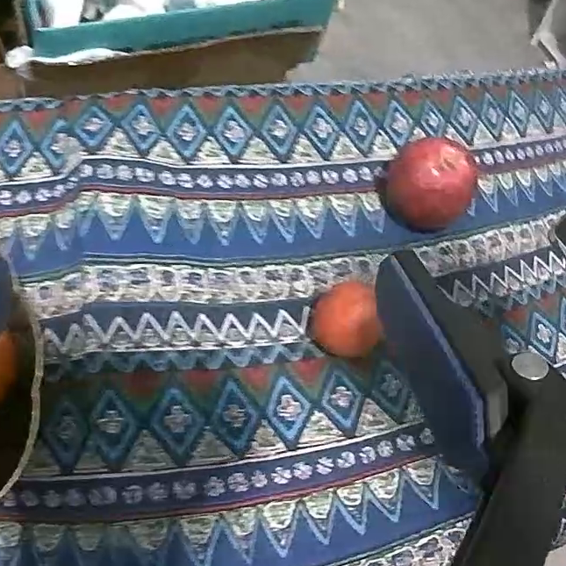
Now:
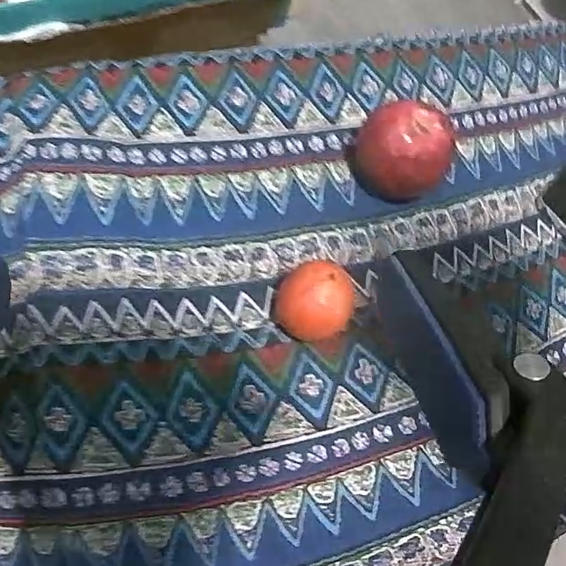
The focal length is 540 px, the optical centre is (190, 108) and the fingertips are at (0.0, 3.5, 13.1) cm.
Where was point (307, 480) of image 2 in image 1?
[337, 483]
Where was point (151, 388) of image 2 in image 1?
[198, 395]
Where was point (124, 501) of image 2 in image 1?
[170, 499]
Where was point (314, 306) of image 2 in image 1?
[348, 324]
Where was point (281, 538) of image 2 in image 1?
[312, 537]
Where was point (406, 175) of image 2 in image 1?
[433, 206]
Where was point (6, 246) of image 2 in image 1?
[60, 258]
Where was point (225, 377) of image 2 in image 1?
[265, 387]
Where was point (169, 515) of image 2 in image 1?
[211, 513]
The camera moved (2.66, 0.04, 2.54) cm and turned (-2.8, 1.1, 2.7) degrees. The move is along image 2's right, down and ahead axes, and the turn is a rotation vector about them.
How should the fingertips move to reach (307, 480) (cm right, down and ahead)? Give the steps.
Match in image 1: (337, 483)
Lens distortion: too large to triangulate
Depth: about 23.5 cm
Right of the camera: about 6.3 cm
Down from the camera: about 20.0 cm
Offset = (right, down, depth) - fingertips = (6.3, 20.0, 23.5) - (0.0, 3.5, 13.1) = (6.3, 16.5, 10.4) cm
Would closing now pinch that exact spot? no
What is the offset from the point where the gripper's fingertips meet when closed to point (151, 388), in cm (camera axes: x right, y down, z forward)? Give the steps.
Match in image 1: (198, 395)
Lens distortion: too large to triangulate
Depth: about 25.7 cm
Right of the camera: about -2.1 cm
Down from the camera: about 14.8 cm
Offset = (right, down, depth) - fingertips = (-2.1, 14.8, 25.7) - (0.0, 3.5, 13.1) = (-2.1, 11.3, 12.6) cm
Would closing now pinch that exact spot? no
